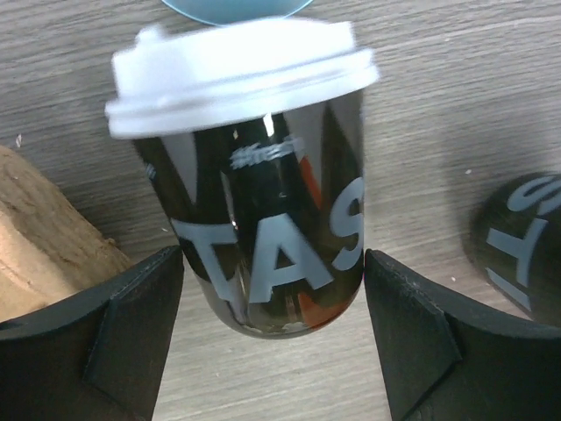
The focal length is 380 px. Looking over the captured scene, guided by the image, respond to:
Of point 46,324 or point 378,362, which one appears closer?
point 46,324

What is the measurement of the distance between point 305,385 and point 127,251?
12.0 centimetres

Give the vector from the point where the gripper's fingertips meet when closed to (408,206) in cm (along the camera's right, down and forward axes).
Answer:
(6.8, -2.1, 4.4)

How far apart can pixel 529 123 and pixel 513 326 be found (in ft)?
0.51

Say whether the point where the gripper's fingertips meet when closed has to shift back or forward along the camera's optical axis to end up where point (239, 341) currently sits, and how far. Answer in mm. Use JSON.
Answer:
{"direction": "forward", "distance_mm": 51}

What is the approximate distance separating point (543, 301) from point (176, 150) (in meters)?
0.14

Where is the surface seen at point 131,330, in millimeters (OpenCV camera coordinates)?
(-39, 31, 98)

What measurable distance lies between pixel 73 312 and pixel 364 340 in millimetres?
161

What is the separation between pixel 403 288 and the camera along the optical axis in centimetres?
10.4

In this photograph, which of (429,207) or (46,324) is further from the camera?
(429,207)

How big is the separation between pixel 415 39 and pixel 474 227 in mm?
96

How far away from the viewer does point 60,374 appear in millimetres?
66

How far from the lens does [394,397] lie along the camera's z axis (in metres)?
0.11

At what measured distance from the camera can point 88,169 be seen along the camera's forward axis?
17.6cm

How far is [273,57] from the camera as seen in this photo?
0.10 m

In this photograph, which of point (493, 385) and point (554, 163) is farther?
point (554, 163)

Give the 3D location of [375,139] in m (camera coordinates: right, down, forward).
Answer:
(0.046, -0.035, 0.184)

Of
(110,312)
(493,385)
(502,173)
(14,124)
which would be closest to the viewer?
(493,385)

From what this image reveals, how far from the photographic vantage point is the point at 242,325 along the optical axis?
0.421 feet

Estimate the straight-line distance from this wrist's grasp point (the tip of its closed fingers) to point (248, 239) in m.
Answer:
0.04

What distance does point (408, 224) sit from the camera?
0.20 meters

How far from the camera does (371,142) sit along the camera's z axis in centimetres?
18.4

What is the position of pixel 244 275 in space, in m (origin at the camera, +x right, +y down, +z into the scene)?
(-0.011, 0.020, 0.115)

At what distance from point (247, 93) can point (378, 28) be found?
11.2 centimetres

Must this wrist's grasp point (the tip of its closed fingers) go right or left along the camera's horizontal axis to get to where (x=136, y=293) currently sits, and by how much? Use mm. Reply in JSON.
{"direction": "left", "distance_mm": 36}

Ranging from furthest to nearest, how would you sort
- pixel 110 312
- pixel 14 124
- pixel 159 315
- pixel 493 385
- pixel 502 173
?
1. pixel 502 173
2. pixel 14 124
3. pixel 159 315
4. pixel 110 312
5. pixel 493 385

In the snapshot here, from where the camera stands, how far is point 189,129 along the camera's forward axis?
9.5 cm
